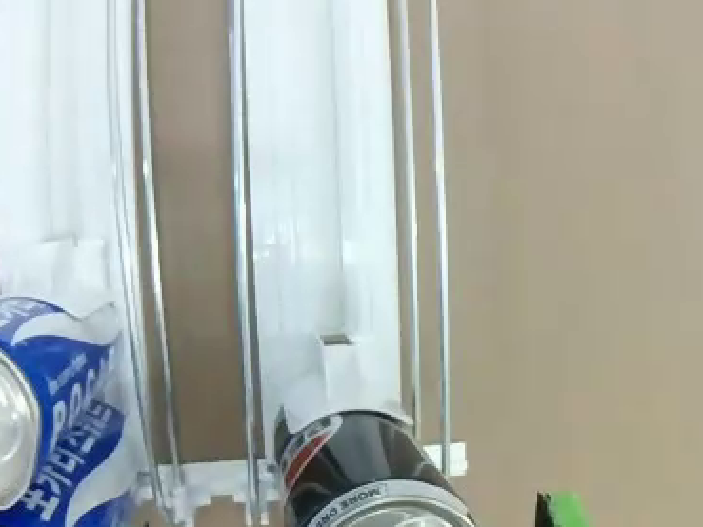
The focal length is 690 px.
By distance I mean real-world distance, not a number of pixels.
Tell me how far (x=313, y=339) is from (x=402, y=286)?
48mm

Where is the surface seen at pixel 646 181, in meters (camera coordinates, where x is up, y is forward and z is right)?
(0.044, 0.335, 0.153)

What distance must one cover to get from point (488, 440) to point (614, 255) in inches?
4.44

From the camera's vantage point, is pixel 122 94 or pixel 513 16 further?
pixel 513 16

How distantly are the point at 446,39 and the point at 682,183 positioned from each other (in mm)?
147

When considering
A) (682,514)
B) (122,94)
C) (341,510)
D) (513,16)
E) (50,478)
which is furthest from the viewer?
(682,514)

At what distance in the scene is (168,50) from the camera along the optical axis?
0.294 metres

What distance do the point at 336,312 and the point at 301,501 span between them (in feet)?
0.404

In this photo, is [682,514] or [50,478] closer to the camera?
[50,478]

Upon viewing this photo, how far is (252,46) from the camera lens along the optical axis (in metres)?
0.297

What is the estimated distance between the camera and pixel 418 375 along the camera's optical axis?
31.9cm

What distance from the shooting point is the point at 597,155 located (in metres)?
0.330

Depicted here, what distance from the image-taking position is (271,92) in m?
0.299

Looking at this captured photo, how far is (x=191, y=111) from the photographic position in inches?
11.71

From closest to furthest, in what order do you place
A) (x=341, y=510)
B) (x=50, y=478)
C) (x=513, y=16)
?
1. (x=341, y=510)
2. (x=50, y=478)
3. (x=513, y=16)

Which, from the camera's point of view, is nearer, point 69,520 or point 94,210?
point 69,520

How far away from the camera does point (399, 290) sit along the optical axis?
1.037ft

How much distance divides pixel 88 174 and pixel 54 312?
3.57 inches

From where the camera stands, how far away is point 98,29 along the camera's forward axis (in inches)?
11.28

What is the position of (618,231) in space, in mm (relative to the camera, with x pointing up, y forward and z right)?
(18, 334, 135)

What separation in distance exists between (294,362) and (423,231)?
3.32 inches

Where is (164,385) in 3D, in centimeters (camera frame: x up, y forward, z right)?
(-5.4, 30.0, -8.4)

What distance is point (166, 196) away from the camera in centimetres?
29.9
